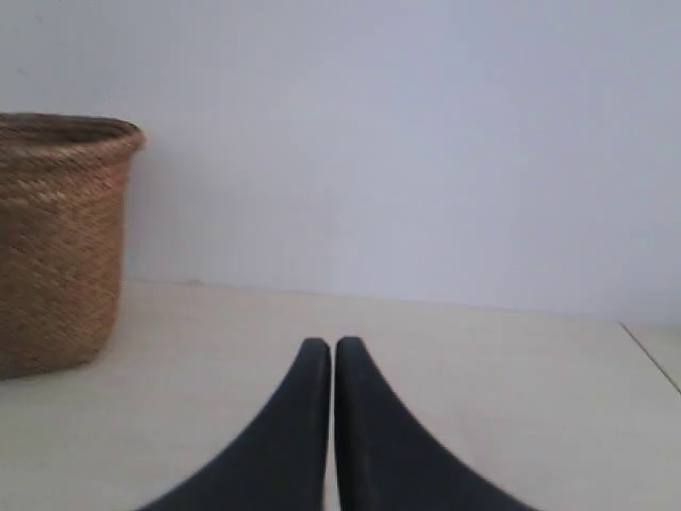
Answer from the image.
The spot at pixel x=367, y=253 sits 71.7 cm from the camera.
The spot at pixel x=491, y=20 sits 60.3 cm from the camera.
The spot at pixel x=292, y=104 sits 65.4 cm from the camera.
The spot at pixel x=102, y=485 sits 41.2 cm from the camera.
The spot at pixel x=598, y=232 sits 68.8 cm from the camera.
